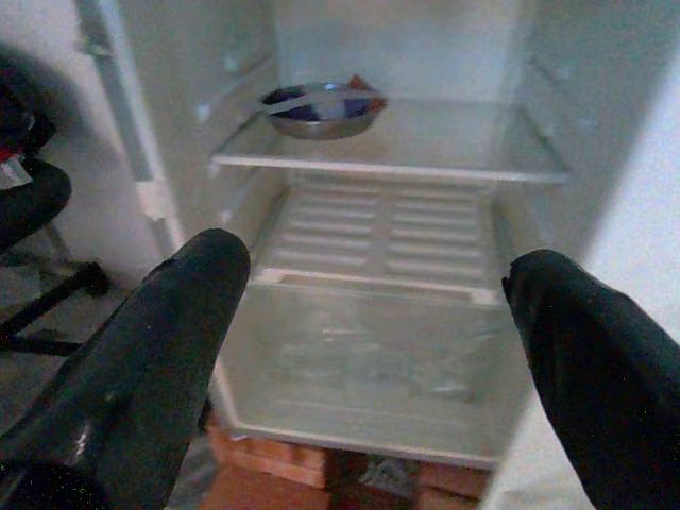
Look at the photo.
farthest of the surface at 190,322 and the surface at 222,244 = The surface at 222,244
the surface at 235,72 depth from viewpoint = 20 in
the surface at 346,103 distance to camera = 20 in
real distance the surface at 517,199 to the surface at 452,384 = 11 in
